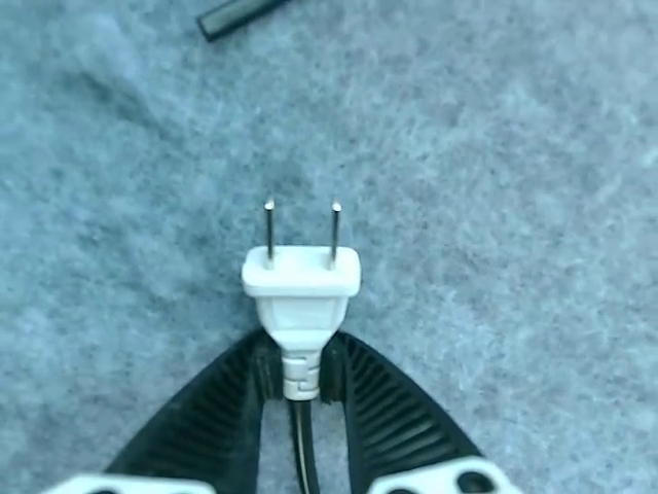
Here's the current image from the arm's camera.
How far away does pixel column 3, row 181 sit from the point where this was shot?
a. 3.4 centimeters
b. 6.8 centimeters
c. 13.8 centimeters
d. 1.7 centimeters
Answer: c.
